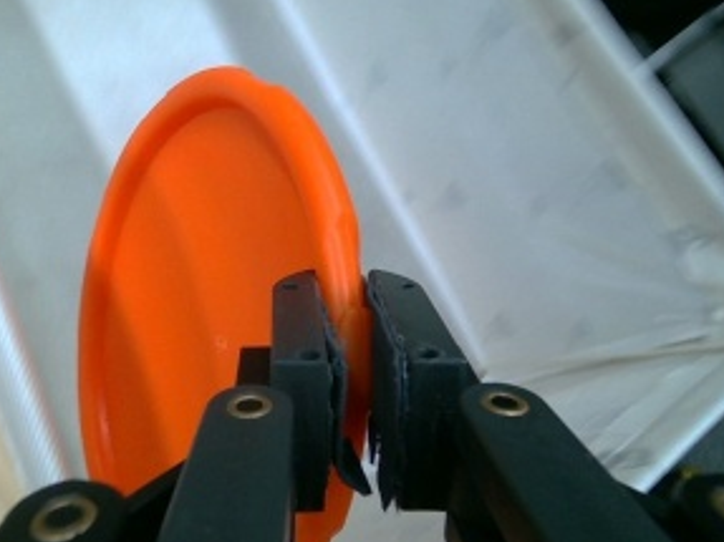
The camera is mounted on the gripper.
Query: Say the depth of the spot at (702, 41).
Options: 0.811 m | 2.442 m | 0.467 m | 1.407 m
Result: 1.407 m
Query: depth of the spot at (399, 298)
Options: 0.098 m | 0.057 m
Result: 0.098 m
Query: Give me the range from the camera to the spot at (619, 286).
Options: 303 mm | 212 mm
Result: 303 mm
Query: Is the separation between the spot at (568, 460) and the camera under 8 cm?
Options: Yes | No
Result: Yes
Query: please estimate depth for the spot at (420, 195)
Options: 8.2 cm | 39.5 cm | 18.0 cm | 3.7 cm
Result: 39.5 cm
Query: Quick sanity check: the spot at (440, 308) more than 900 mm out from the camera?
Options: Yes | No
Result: No
